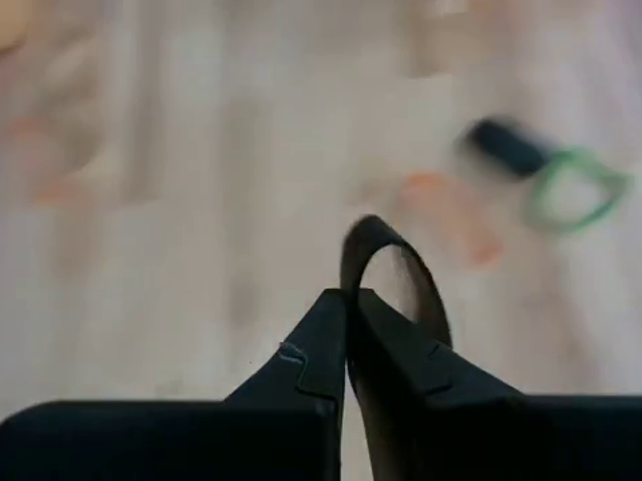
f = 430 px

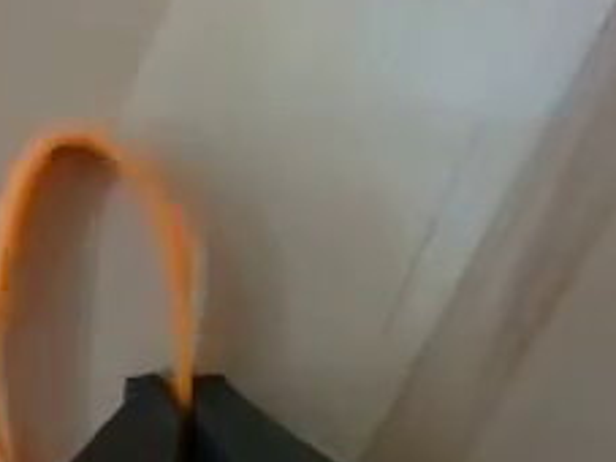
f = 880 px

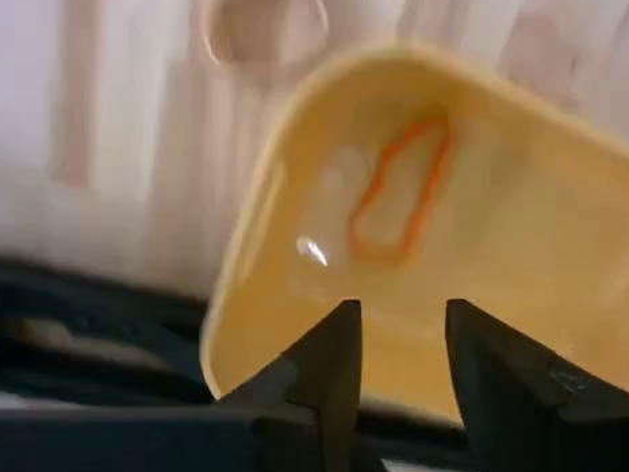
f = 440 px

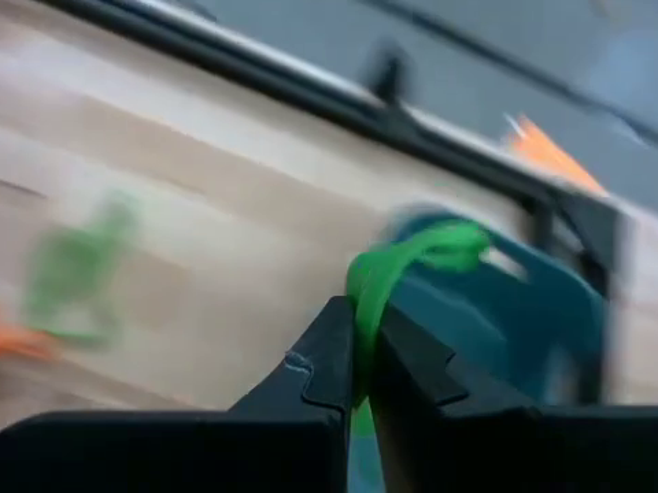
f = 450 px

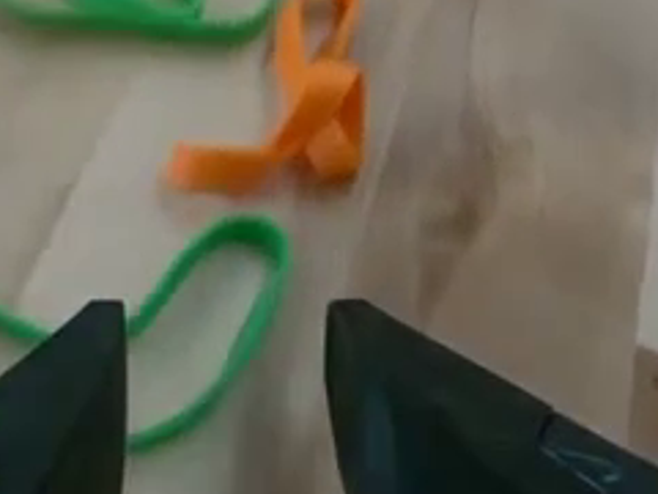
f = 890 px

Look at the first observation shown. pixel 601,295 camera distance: 278 mm
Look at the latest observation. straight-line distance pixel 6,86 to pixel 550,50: 98 mm
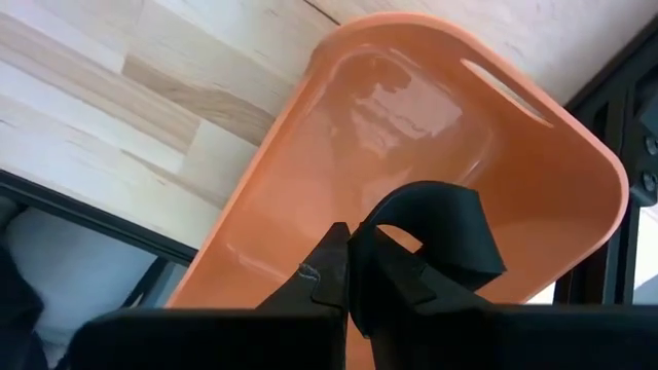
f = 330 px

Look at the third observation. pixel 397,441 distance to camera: 244 mm
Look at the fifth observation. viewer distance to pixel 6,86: 137 mm
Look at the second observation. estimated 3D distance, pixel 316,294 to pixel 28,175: 36 mm
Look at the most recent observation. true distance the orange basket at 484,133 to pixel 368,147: 70 mm
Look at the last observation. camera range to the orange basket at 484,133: 202 mm
